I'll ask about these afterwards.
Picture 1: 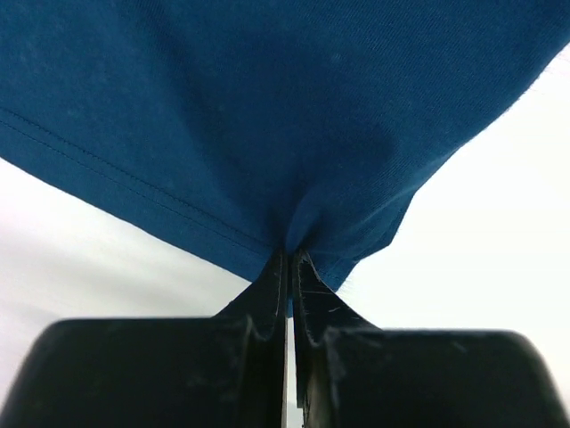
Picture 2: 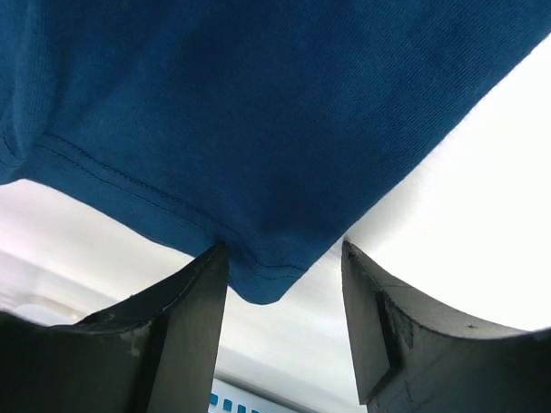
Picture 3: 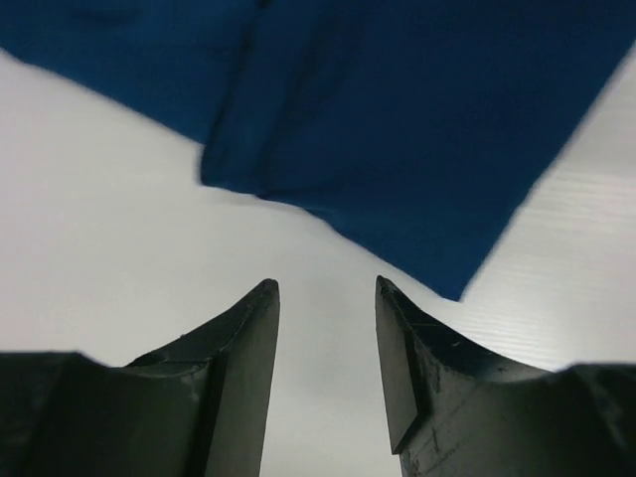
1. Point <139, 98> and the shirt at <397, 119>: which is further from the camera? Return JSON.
{"value": "point <139, 98>"}
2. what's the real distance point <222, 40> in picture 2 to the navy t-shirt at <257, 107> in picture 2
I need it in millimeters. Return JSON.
{"value_mm": 21}
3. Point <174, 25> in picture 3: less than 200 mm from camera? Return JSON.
{"value": false}
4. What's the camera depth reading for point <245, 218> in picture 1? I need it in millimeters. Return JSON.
{"value_mm": 148}
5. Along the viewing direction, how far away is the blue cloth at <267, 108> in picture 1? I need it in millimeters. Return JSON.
{"value_mm": 120}
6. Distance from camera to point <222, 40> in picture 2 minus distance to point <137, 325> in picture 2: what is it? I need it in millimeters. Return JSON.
{"value_mm": 32}
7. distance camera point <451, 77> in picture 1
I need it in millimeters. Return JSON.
{"value_mm": 103}
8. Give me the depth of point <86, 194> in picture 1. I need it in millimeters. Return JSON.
{"value_mm": 158}
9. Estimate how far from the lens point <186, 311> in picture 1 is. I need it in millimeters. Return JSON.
{"value_mm": 189}
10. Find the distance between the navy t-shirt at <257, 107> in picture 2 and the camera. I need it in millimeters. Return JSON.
{"value_mm": 109}
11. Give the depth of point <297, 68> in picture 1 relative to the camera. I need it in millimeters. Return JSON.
{"value_mm": 110}
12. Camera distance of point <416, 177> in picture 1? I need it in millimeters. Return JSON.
{"value_mm": 122}
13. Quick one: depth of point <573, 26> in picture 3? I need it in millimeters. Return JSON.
{"value_mm": 196}
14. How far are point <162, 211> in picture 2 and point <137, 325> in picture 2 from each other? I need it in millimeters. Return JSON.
{"value_mm": 83}
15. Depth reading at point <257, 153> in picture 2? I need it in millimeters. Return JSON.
{"value_mm": 119}
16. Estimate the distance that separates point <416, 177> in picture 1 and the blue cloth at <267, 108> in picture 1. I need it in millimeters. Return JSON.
{"value_mm": 57}
